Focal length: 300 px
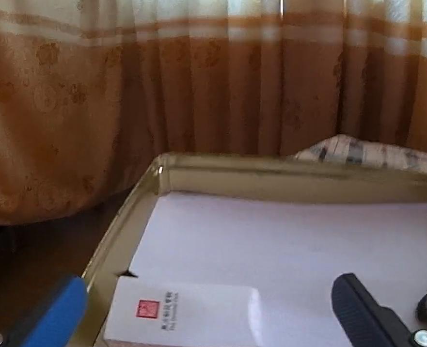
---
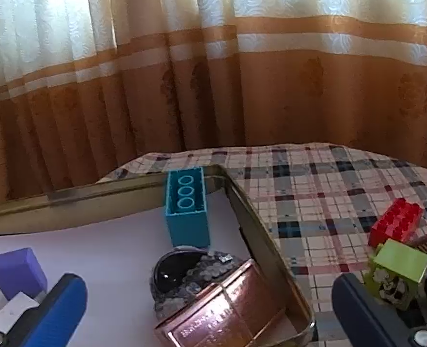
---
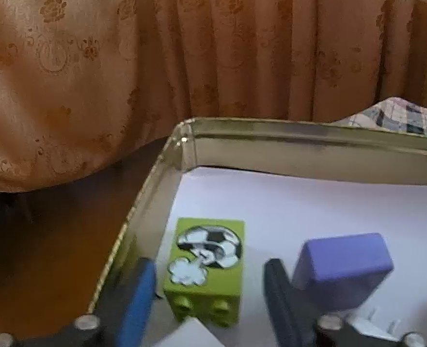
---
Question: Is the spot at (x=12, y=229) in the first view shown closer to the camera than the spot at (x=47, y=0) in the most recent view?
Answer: No

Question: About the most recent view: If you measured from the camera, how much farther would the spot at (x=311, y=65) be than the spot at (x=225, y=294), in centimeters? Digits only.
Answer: 49.0

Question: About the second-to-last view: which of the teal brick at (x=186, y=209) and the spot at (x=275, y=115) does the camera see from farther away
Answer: spot at (x=275, y=115)

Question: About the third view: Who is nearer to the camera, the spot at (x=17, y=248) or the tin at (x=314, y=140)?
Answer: tin at (x=314, y=140)

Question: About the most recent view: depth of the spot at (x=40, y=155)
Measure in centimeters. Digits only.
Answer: 79.9

